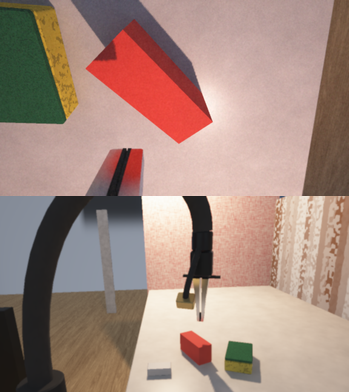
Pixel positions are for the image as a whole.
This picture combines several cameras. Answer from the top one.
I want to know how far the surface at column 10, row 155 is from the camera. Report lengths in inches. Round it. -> That's 9 inches.
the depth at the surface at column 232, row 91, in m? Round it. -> Roughly 0.19 metres from the viewpoint.
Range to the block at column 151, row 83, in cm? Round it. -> Roughly 12 centimetres.
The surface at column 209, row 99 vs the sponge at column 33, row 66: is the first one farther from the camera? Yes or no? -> yes
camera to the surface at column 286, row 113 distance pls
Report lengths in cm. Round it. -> Its depth is about 21 centimetres.
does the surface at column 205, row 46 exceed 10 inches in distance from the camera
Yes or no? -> no
